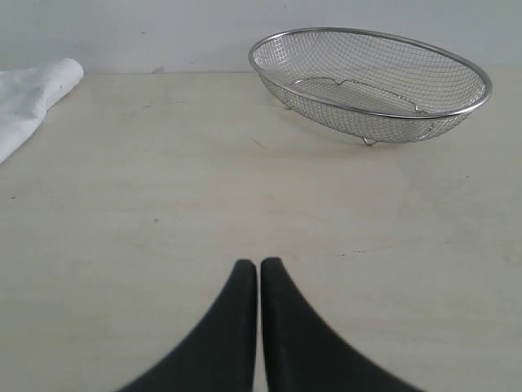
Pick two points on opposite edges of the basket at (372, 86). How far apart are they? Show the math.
Physical span ≈ 27.7 cm
Opposite edges: (250, 65), (477, 109)
Apparent span = √((477 - 250)² + (109 - 65)²) = 231 px
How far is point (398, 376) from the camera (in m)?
0.263
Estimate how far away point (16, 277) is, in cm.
33.8
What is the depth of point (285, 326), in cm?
8.0
